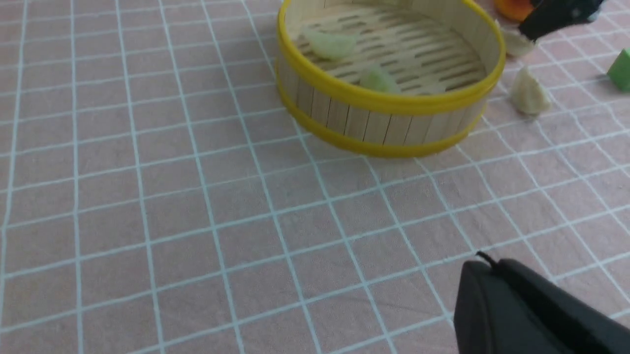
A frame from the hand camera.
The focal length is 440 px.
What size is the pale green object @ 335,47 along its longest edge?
4.6 cm

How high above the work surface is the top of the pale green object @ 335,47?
5.0 cm

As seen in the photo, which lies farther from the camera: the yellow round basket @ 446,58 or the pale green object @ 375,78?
The yellow round basket

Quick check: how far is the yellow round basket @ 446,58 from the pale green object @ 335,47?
12.0 cm

